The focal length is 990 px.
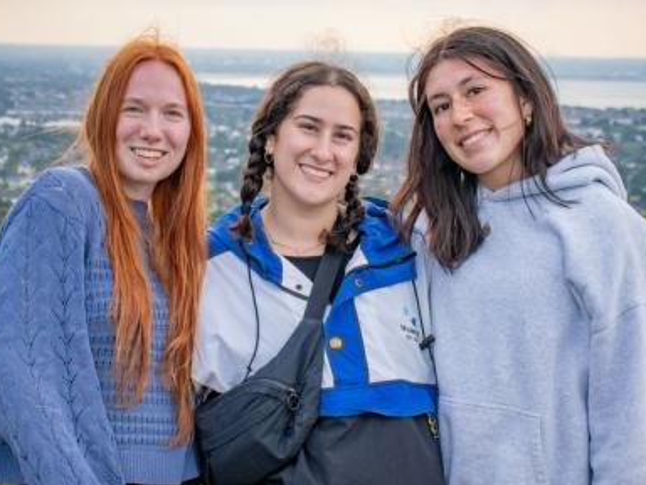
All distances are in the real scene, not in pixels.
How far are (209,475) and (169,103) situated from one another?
1133mm

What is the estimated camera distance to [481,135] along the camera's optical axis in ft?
9.75

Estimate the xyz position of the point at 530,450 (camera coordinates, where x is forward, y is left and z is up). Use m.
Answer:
(2.74, -0.58, -0.58)

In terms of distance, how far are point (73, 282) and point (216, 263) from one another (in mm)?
482

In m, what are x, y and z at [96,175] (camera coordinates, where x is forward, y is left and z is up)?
(2.98, 0.68, 0.20)

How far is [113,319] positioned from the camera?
2.82 meters

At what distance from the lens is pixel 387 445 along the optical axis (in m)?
2.76

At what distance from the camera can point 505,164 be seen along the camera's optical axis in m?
3.06

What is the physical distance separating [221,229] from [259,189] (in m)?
0.24

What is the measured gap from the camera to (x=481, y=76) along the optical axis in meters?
2.97

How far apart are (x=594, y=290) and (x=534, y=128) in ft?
1.99

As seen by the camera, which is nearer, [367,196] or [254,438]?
[254,438]

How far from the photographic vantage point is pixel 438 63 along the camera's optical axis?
3.04 m

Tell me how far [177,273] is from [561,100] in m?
1.31

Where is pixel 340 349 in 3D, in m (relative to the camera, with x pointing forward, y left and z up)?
(2.87, -0.05, -0.31)

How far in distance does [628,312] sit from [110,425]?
146 cm

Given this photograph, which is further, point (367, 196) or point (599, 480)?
point (367, 196)

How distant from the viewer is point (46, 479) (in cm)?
260

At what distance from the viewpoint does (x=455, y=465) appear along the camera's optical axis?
2.84m

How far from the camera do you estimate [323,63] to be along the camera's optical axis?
3225 mm
